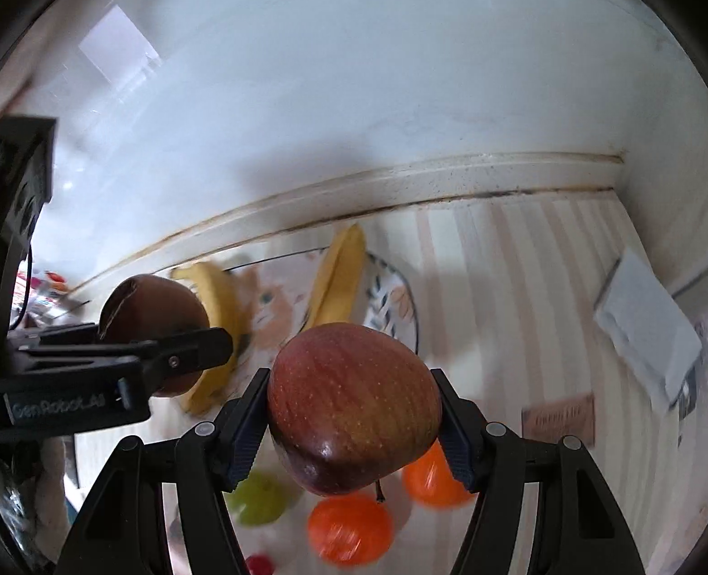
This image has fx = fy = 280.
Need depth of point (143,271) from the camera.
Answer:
roughly 35.5 cm
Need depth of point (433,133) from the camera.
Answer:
roughly 20.7 cm
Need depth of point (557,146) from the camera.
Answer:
roughly 19.7 cm
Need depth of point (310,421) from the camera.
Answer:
roughly 7.7 cm
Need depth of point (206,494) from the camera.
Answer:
roughly 4.6 cm
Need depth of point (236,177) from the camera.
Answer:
roughly 24.2 cm
